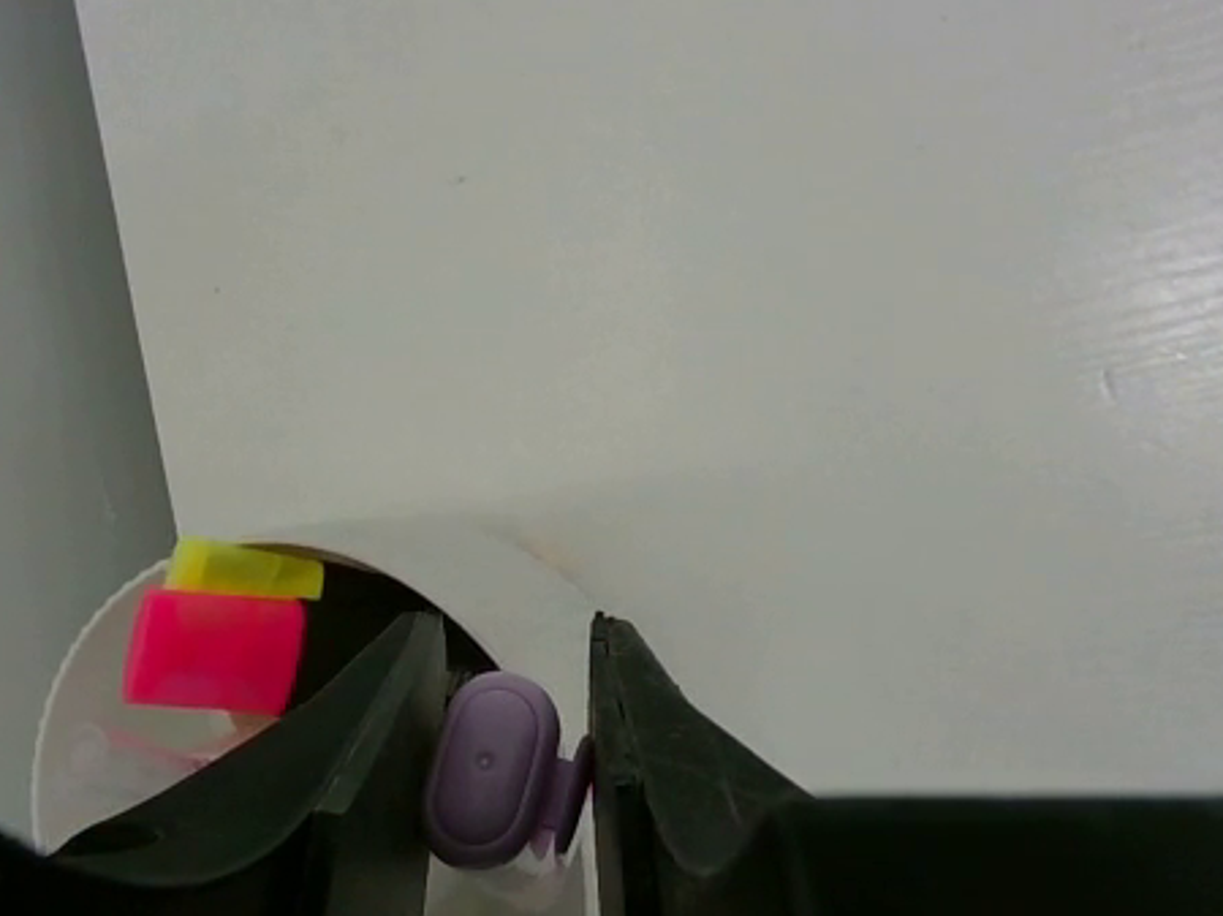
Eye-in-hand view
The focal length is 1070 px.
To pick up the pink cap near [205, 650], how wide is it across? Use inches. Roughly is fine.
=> 1
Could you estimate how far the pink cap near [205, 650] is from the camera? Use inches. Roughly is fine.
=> 9
